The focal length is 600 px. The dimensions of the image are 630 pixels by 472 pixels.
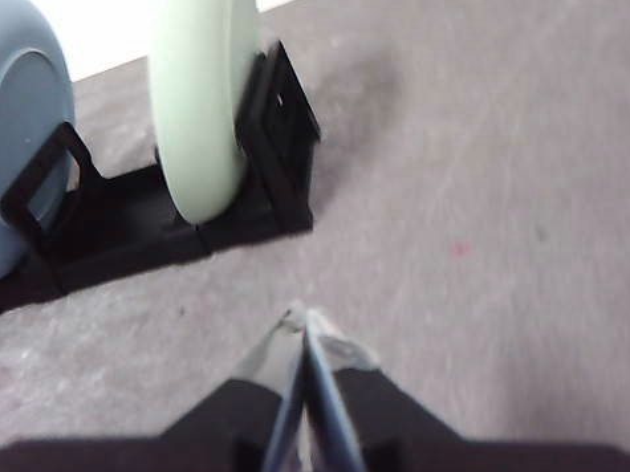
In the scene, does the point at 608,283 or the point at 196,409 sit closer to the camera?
the point at 196,409

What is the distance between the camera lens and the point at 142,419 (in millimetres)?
294

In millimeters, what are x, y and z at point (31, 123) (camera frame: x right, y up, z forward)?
(-189, 75, 394)

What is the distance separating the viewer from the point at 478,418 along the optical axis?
0.230m

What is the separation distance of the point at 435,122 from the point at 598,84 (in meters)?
0.098

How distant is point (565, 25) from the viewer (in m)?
0.421

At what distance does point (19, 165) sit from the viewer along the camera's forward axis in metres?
0.387

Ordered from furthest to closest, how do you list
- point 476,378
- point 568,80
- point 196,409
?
1. point 568,80
2. point 476,378
3. point 196,409

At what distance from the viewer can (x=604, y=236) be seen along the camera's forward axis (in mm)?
270

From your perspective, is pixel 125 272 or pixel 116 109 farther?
pixel 116 109

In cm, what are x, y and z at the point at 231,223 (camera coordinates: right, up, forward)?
(-5.0, 0.8, 36.0)

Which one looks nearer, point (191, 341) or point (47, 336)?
point (191, 341)

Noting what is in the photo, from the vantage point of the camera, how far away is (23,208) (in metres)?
0.378

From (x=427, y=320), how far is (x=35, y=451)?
231 mm

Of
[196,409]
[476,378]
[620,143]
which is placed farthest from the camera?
[620,143]

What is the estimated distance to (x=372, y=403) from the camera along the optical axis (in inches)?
3.54

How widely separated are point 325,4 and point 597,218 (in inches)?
18.36

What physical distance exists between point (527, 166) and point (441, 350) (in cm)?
12.5

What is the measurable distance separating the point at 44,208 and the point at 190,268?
12.5 centimetres

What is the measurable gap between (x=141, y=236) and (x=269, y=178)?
13.1 centimetres

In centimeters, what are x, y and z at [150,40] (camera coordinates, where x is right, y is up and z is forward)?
(-7.2, 8.6, 25.7)

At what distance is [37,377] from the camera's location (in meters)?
0.348

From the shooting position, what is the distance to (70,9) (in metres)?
0.761
